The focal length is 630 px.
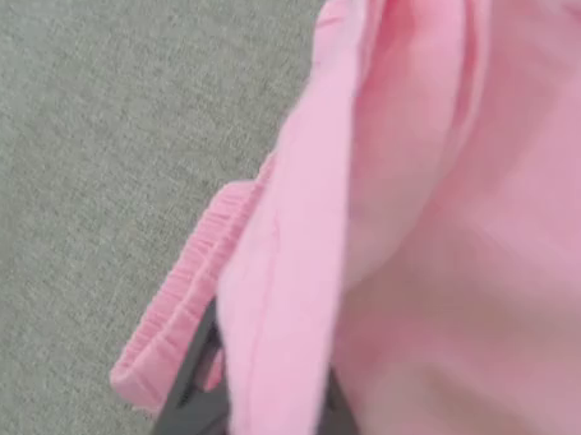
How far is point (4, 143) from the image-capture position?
9.64 inches

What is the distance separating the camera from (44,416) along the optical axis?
0.650 feet

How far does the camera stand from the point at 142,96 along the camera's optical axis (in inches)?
8.69

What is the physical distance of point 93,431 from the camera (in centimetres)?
18.9

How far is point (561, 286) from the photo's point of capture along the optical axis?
149 mm

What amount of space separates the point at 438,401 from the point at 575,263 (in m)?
0.045

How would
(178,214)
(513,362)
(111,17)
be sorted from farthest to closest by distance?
1. (111,17)
2. (178,214)
3. (513,362)

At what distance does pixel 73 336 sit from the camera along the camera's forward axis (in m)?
0.205

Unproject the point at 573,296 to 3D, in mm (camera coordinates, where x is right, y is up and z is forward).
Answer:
(66, -19, 148)

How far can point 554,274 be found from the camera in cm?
15.0

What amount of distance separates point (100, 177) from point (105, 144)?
0.012 metres

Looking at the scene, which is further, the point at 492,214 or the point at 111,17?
the point at 111,17

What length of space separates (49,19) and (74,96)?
4.2 cm

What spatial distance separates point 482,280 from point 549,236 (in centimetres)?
1.9

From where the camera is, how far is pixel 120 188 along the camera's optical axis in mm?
214

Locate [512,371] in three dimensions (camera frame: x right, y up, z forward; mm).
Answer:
(53, -37, 149)

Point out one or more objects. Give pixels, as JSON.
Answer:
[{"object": "gathered waistband", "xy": [183, 308]}]

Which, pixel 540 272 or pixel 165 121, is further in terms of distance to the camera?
pixel 165 121
